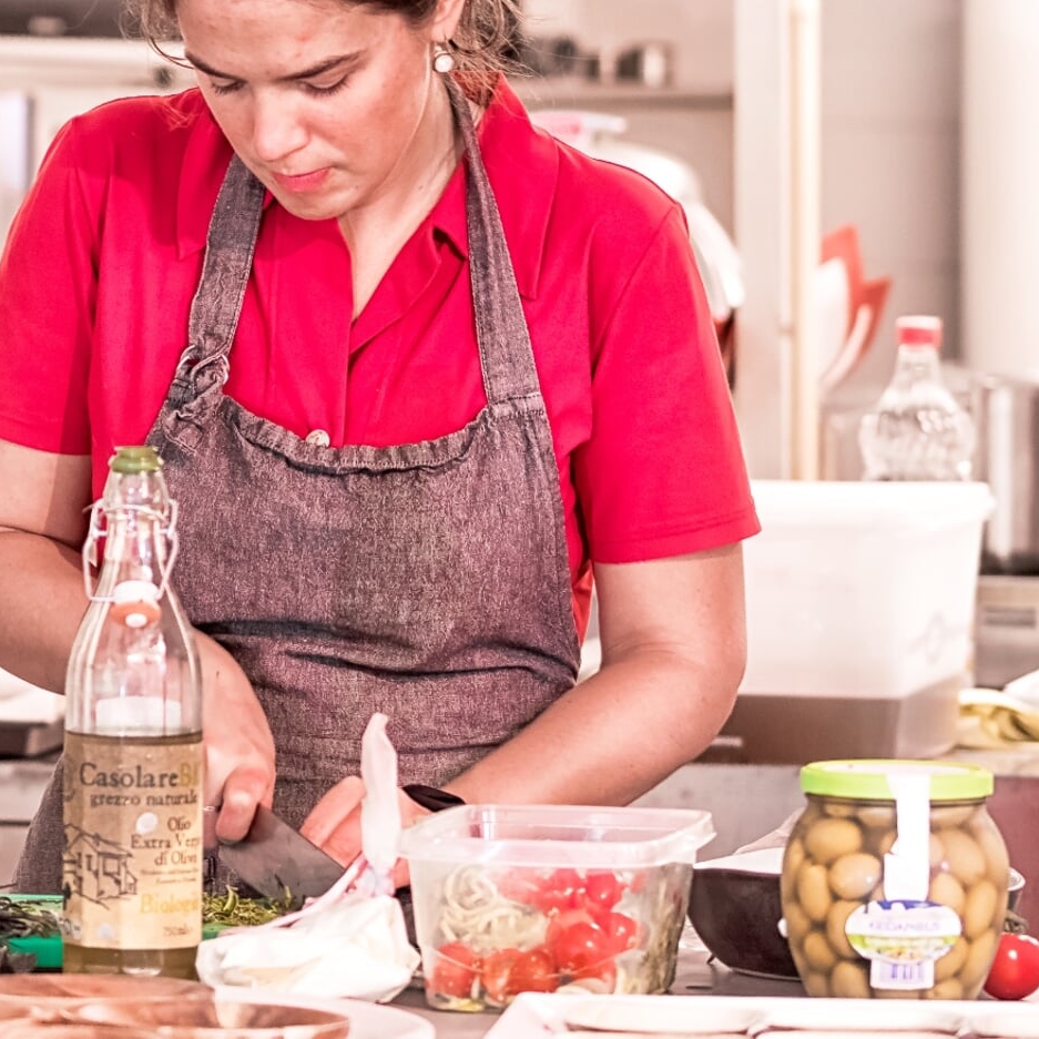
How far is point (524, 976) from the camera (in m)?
3.201
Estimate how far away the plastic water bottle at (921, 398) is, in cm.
533.5
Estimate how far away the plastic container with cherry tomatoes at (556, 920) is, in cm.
320.7
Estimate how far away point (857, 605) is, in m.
4.538
